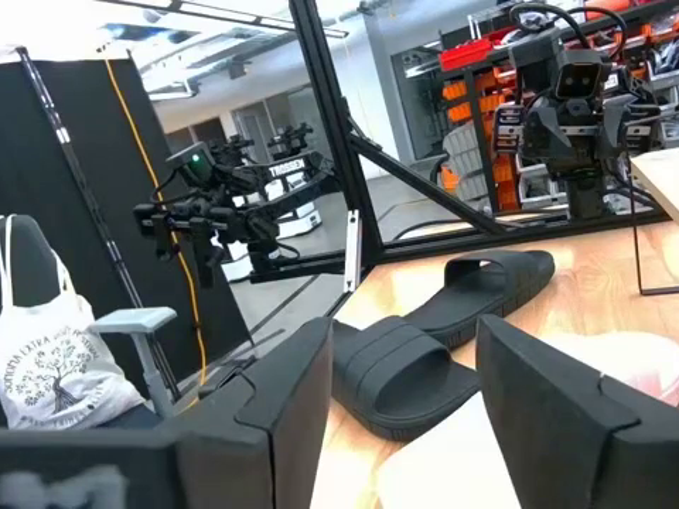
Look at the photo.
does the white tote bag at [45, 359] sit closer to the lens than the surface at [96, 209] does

yes

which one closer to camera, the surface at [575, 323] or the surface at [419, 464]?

the surface at [419, 464]

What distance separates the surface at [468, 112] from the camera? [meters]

2.617 m

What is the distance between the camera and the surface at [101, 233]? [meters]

2.357 m

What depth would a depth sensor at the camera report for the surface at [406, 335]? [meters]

0.435 m

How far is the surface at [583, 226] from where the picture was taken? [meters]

0.687 m

